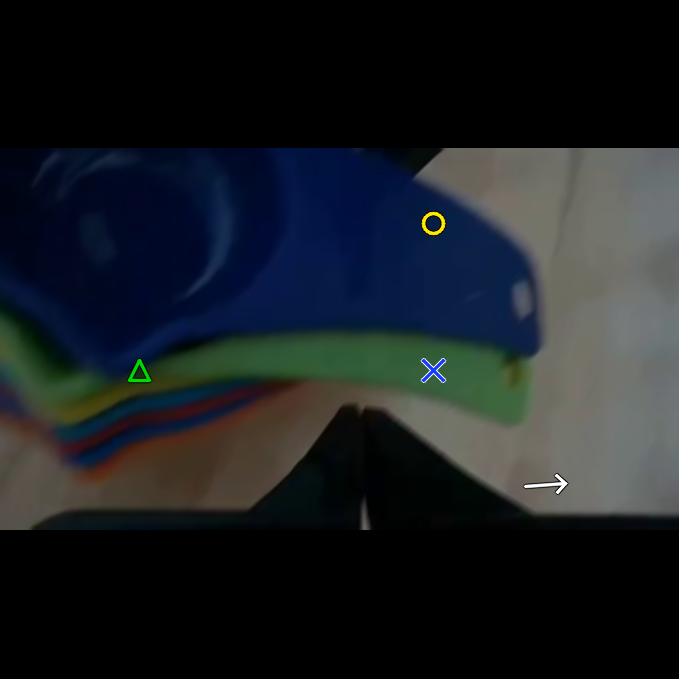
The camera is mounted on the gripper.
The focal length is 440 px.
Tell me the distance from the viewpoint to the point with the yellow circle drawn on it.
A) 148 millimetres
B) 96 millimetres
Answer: B
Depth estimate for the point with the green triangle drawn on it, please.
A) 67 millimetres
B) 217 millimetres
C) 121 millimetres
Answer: A
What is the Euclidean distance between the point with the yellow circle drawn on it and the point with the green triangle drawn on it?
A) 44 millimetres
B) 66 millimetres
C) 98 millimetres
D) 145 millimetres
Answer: B
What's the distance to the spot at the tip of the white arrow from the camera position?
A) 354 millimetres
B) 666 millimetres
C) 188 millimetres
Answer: C
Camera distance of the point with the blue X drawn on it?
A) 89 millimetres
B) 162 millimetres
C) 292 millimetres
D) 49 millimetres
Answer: A
